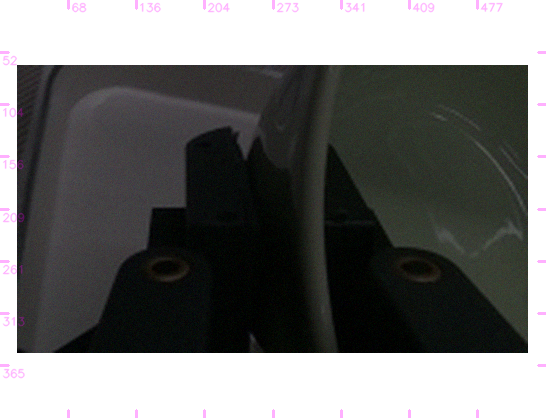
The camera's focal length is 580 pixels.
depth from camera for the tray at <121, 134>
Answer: approx. 7.6 inches
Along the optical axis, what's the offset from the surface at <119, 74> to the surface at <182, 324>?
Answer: approx. -5.2 inches
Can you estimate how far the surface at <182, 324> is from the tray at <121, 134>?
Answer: approx. 5.6 inches
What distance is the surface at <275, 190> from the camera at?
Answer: approx. 3.3 inches
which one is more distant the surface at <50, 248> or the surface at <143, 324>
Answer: the surface at <50, 248>
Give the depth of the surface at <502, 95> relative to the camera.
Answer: approx. 6.9 inches
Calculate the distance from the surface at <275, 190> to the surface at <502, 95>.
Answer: approx. 4.6 inches
